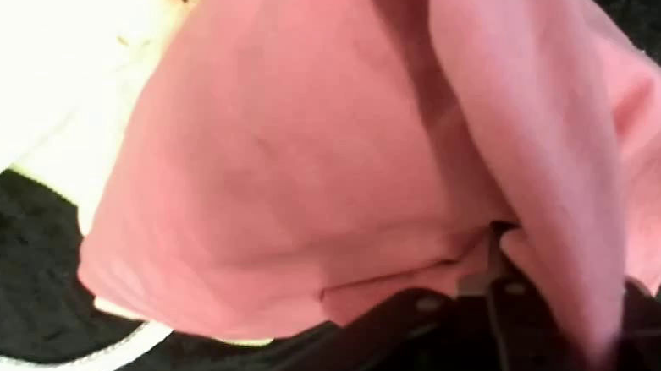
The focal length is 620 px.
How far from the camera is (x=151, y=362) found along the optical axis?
38.1cm

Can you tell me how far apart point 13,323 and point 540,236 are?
0.335m

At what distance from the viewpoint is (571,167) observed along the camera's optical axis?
0.122m

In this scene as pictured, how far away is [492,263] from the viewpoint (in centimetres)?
14.6

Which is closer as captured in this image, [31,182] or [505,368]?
[505,368]

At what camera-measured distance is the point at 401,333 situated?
0.109 meters

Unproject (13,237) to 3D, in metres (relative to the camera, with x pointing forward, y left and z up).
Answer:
(0.361, 0.168, -0.028)

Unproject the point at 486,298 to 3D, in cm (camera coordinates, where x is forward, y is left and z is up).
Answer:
(12.2, -3.1, -2.3)

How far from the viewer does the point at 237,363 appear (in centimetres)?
38.4

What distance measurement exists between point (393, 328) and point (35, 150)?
280 millimetres

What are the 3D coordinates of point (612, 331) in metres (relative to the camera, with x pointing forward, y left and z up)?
(0.106, -0.050, -0.026)

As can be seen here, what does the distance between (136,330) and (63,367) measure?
0.158 feet

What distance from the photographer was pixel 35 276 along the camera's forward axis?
366 mm

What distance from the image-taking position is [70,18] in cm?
32.1

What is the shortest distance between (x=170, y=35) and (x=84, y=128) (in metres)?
0.080

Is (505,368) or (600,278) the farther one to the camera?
(600,278)

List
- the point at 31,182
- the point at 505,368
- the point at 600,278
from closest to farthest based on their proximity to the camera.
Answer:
the point at 505,368 → the point at 600,278 → the point at 31,182

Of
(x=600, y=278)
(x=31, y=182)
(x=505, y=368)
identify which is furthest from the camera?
(x=31, y=182)

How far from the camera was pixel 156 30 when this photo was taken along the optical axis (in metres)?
0.285

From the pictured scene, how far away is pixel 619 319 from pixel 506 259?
3.3cm

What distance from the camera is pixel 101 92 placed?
32.1cm
